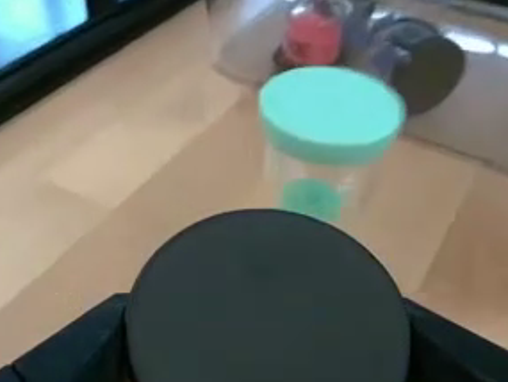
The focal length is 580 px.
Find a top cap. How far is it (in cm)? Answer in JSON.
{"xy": [330, 107], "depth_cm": 17.7}
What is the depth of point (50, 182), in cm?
29.7
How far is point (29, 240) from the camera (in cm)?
26.9
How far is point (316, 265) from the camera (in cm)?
10.2
